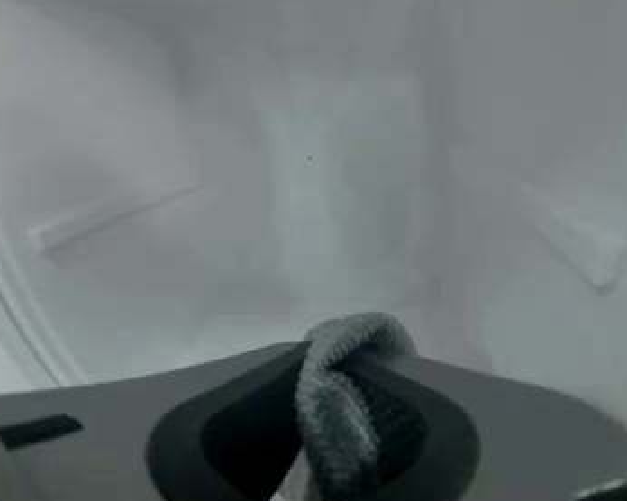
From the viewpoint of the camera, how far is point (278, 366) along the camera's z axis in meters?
0.087

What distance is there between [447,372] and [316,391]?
4.3 centimetres

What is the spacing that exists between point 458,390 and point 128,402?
8.4 centimetres

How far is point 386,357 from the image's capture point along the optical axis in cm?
9.1

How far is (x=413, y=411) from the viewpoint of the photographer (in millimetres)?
67

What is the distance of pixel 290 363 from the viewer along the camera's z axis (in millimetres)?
91

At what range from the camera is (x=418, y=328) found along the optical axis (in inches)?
8.07

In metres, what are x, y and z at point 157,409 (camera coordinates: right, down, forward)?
(-0.037, 0.040, 0.058)

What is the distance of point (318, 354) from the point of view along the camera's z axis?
9.5 cm

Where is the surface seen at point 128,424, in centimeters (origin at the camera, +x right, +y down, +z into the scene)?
(-4.1, 4.1, 5.1)

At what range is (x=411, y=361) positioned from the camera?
0.086 meters

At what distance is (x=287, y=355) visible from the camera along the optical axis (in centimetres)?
9.4

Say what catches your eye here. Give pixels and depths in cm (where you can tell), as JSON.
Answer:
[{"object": "cloth", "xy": [332, 406], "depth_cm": 8.9}, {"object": "cabinet", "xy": [319, 130]}]
